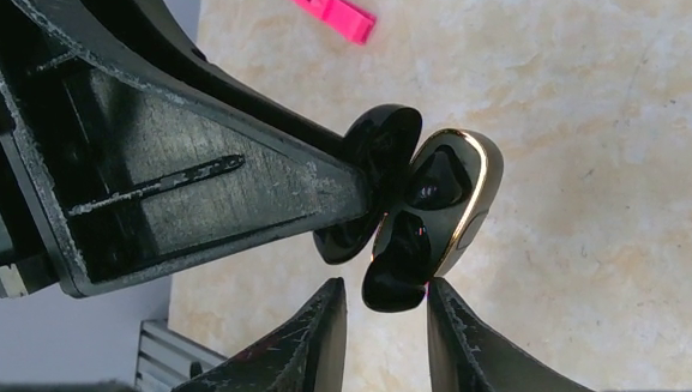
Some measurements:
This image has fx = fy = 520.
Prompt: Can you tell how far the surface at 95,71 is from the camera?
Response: Approximately 15.0 centimetres.

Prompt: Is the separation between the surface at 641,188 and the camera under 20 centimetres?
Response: No.

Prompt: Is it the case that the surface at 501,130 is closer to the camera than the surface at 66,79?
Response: No.

